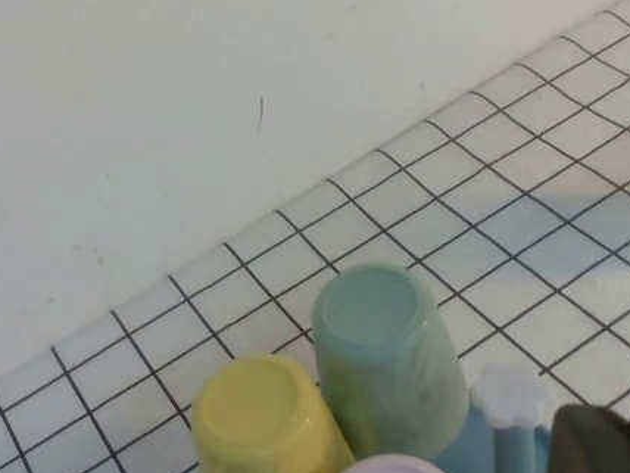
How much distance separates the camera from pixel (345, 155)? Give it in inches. About 28 in
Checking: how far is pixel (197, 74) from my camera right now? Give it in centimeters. About 59 cm
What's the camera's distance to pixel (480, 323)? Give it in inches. About 23 in
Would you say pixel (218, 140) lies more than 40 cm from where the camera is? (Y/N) Y
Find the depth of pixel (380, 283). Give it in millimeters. About 412 mm
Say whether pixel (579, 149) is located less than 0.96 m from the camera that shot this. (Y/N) Y
